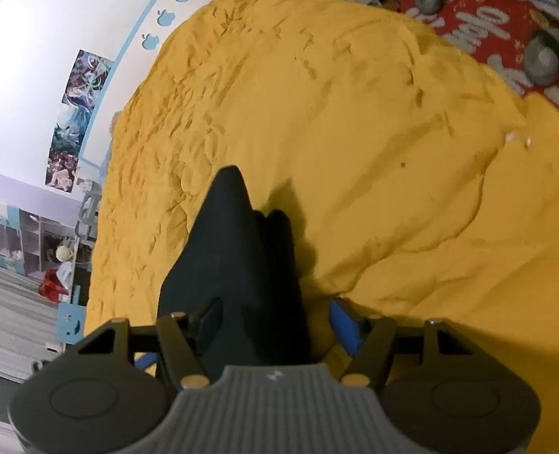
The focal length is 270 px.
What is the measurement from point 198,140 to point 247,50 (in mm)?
215

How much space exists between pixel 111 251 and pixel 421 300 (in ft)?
4.14

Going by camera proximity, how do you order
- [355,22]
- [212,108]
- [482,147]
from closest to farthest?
[482,147]
[355,22]
[212,108]

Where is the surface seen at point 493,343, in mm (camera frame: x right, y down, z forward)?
(89, 47, 79)

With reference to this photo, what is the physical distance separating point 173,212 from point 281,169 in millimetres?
273

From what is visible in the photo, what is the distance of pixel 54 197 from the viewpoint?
188.6cm

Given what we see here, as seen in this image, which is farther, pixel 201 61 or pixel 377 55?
pixel 201 61

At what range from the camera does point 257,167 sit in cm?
28.3

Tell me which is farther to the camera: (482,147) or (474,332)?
(482,147)

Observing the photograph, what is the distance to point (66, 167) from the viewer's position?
1.76 metres

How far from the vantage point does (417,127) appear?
0.489 feet

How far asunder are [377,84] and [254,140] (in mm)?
163

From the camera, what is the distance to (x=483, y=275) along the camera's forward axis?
0.305 ft

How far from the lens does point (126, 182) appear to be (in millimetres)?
1139

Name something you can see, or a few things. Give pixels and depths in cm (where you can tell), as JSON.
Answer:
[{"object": "pants", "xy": [235, 256]}, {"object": "red rug", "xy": [498, 26]}, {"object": "bedspread", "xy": [351, 139], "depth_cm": 18.8}]

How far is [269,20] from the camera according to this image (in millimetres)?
464

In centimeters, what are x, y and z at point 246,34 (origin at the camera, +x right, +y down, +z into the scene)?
(-8.0, -47.8, 54.6)

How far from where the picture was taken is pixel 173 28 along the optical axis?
1182mm
